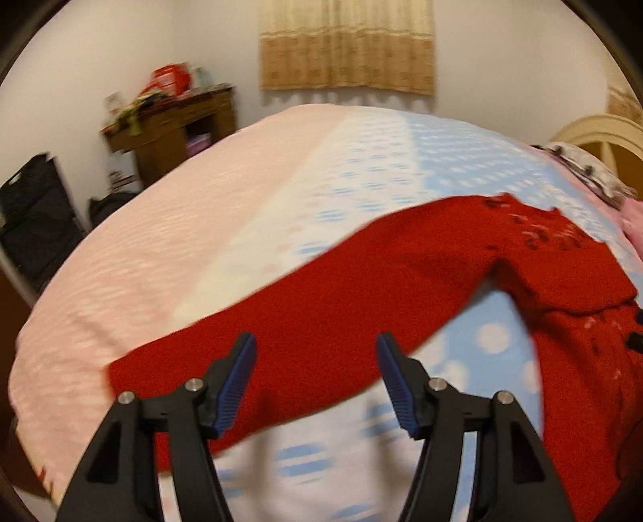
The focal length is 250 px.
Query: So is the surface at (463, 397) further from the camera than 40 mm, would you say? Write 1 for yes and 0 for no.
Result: 1
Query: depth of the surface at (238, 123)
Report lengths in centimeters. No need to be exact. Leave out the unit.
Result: 206
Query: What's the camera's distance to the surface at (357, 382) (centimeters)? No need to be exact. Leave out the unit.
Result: 15
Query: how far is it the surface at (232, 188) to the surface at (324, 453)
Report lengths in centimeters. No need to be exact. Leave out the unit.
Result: 37
